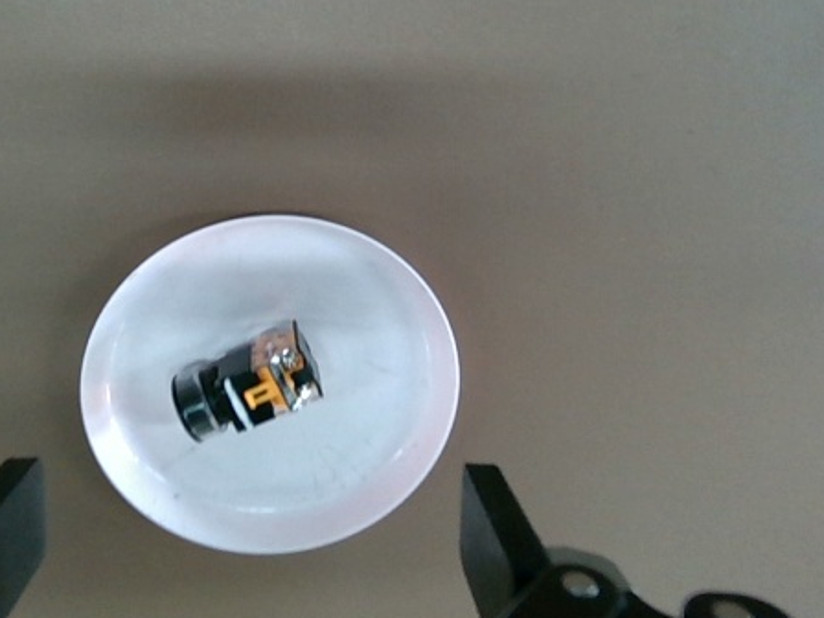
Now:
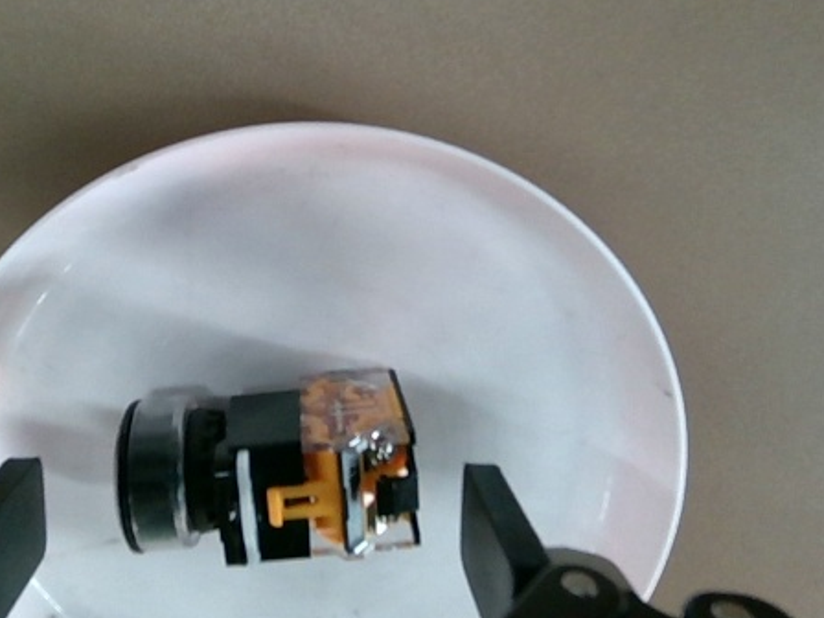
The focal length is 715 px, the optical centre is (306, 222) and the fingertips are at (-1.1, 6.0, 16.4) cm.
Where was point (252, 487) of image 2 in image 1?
[236, 394]
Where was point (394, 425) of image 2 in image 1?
[293, 348]
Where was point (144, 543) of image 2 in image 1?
[201, 437]
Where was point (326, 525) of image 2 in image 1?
[277, 400]
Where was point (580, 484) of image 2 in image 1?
[409, 345]
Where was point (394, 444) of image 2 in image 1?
[294, 355]
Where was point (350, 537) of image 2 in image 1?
[289, 402]
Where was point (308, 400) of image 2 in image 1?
[254, 347]
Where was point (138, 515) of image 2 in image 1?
[195, 427]
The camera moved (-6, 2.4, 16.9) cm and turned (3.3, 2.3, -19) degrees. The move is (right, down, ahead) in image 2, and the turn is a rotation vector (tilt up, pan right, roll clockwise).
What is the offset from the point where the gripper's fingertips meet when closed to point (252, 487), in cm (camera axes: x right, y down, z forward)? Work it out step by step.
In image 1: (236, 394)
Lens distortion: small
Without the rotation = (236, 394) rotated by (-3.3, -2.3, 19) degrees = (146, 401)
Disparity in x = 146 - 252 = -106 px
Pixels from centre = 146 - 306 = -160 px
Depth = (focal length * move right - pixels from centre * move ahead) / disparity = (715 * (-6) - (-160) * 16.9) / (-106) = (-4290 - (-2704)) / (-106) = -1586 / (-106) = 15.0 cm
Right of the camera = (x - centre x) * depth / focal length = (252 - 306) * 15.0 / 715 = -1.1 cm
Down from the camera = (y - centre y) * depth / focal length = (487 - 222) * 15.0 / 715 = 5.6 cm
From the fingertips = (right, down, depth) - fingertips = (-1.1, 5.6, 15.0) - (-1.1, 6.0, 16.4) = (0.0, -0.4, -1.4) cm
If I closed now, would that point be between the fingertips? yes
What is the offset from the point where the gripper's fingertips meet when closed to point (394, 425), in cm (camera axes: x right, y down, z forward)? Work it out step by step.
In image 1: (293, 348)
Lens distortion: small
Without the rotation = (293, 348) rotated by (-3.3, -2.3, 19) degrees = (217, 375)
Disparity in x = 217 - 394 = -177 px
Pixels from centre = 217 - 306 = -89 px
Depth = (focal length * move right - pixels from centre * move ahead) / disparity = (715 * (-6) - (-89) * 16.9) / (-177) = (-4290 - (-1504.1)) / (-177) = -2785.9 / (-177) = 15.7 cm
Right of the camera = (x - centre x) * depth / focal length = (394 - 306) * 15.7 / 715 = 1.9 cm
Down from the camera = (y - centre y) * depth / focal length = (425 - 222) * 15.7 / 715 = 4.5 cm
From the fingertips = (right, down, depth) - fingertips = (1.9, 4.5, 15.7) - (-1.1, 6.0, 16.4) = (3.0, -1.5, -0.7) cm
If I closed now, would that point be between the fingertips? maybe
